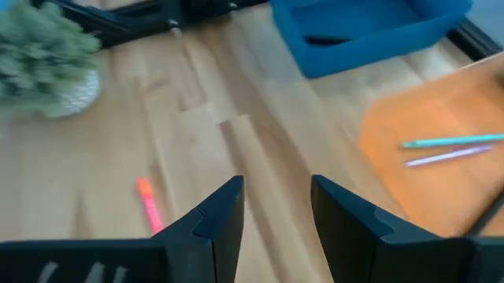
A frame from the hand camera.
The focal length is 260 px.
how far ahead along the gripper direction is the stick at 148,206 Roughly 0.168 m
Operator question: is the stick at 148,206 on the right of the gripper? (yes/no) No
